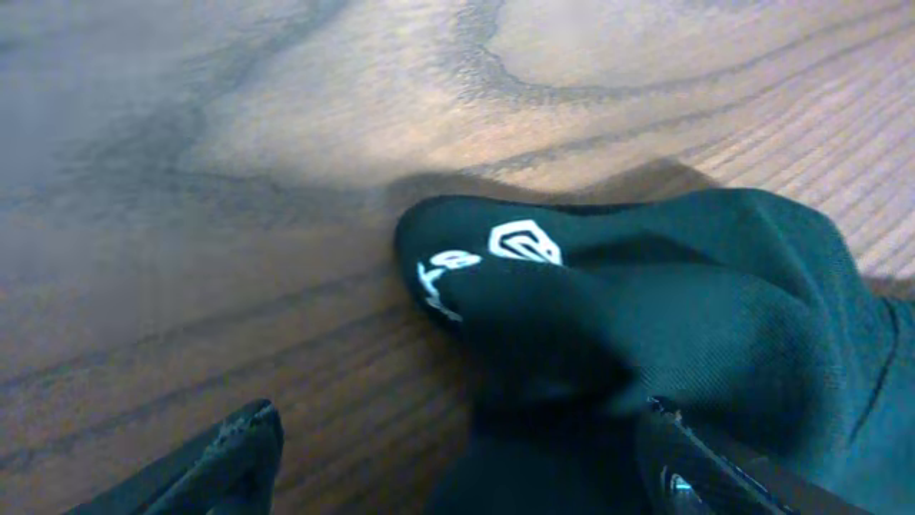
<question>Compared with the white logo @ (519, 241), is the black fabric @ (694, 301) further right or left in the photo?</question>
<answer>right</answer>
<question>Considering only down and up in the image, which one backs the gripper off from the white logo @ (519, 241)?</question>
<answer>down</answer>
